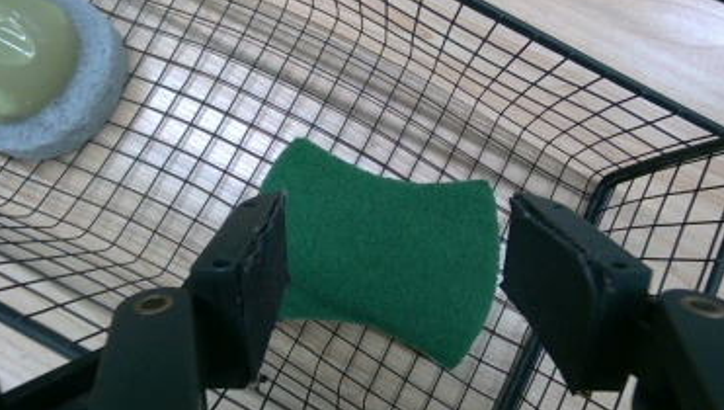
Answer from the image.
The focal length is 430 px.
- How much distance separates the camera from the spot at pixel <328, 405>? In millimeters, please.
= 185
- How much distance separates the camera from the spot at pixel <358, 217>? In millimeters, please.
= 168
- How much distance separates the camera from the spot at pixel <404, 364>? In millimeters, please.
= 187
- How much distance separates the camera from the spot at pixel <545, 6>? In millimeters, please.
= 215
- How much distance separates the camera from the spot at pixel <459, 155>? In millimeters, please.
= 201
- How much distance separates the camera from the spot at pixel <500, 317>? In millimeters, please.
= 191
